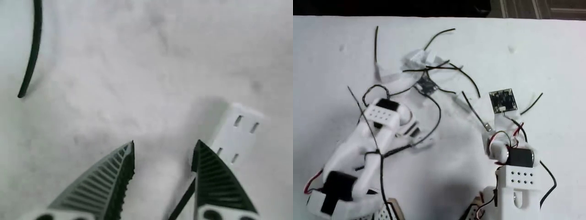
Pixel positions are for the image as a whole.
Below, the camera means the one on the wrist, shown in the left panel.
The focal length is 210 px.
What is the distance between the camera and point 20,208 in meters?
0.167

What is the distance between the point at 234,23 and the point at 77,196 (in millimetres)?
117

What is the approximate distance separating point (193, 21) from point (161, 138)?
74 millimetres

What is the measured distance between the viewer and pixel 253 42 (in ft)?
0.385

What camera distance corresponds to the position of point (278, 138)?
0.436ft

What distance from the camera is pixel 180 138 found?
138 millimetres

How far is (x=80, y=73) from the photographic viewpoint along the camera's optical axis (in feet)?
0.427

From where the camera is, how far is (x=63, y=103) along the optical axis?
137 mm

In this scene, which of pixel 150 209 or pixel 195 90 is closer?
pixel 195 90

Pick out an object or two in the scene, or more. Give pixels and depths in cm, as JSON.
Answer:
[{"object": "white outlet block", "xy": [238, 134], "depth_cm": 13.4}]

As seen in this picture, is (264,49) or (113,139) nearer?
(264,49)

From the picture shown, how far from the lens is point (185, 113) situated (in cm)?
13.3

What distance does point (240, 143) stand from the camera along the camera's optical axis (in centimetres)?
13.6

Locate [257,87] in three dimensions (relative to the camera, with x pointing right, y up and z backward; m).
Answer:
(0.069, 0.012, -0.125)

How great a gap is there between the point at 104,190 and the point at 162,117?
61mm

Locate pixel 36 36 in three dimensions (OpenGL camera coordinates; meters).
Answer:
(-0.063, 0.042, -0.125)

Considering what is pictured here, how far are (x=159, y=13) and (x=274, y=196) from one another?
0.144 meters

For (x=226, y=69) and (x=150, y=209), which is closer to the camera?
(x=226, y=69)
